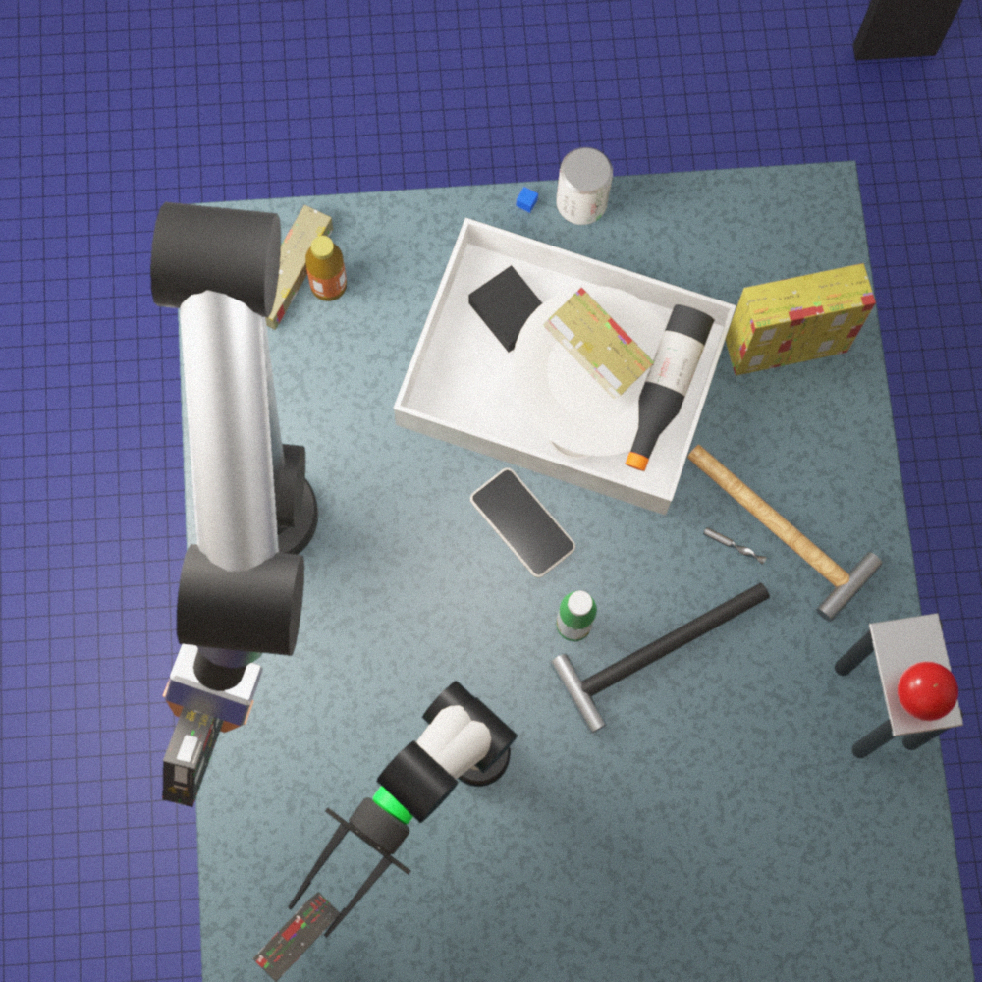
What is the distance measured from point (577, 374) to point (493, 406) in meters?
0.131

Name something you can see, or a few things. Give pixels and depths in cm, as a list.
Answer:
- box (598, 343): 253.2 cm
- bottle (575, 616): 245.6 cm

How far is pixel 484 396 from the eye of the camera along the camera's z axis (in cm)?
265.8

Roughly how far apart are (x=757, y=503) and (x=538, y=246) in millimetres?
474

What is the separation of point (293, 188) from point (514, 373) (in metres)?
1.204

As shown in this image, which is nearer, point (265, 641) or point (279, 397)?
point (265, 641)

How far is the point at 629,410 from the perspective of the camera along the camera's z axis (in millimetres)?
2617

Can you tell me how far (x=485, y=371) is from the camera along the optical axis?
266.8 centimetres

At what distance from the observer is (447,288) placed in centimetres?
266.3

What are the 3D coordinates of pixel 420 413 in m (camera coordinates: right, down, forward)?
(-0.096, -0.106, 2.573)

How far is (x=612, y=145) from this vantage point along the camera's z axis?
367.0 cm

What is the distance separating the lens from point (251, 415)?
1961 mm

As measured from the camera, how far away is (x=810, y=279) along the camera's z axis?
2.513 metres

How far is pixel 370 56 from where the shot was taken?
3715 mm

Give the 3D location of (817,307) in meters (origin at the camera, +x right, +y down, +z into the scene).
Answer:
(0.436, -0.244, 2.502)

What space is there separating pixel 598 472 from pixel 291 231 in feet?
1.863

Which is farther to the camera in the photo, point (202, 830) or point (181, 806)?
point (181, 806)

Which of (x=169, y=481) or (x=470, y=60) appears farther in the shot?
(x=470, y=60)
